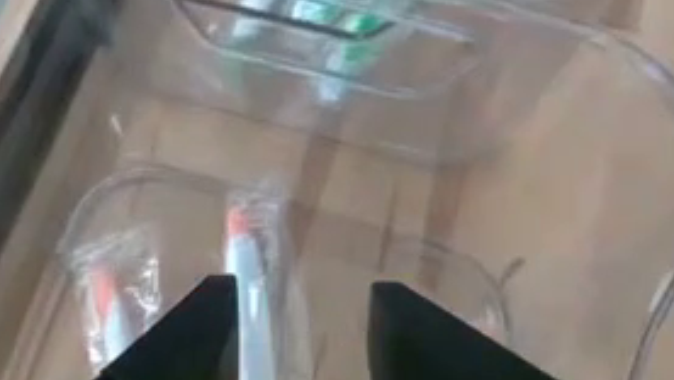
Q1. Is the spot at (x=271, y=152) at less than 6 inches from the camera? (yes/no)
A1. no

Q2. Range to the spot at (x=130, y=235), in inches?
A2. 9.6 inches

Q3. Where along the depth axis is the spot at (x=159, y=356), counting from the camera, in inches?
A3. 3.1 inches

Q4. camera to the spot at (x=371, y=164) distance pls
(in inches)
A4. 10.4 inches

